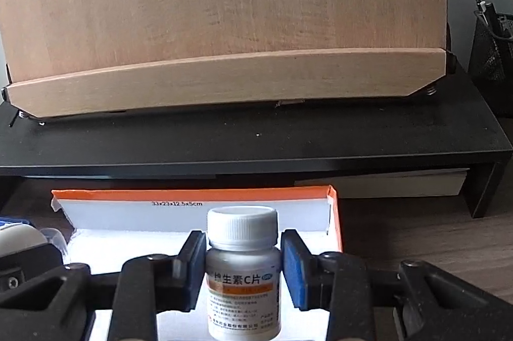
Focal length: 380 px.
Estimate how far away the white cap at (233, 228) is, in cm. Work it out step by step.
Physical span ≈ 2.5 cm
Edge pixels: (207, 228), (277, 228)
Apparent span = 277 − 207 = 70 px
Distance = focal length × physical span ÷ apparent span = 380 × 2.5 ÷ 70 = 13.6 cm
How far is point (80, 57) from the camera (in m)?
0.296
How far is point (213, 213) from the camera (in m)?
0.135
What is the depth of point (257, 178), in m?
0.271
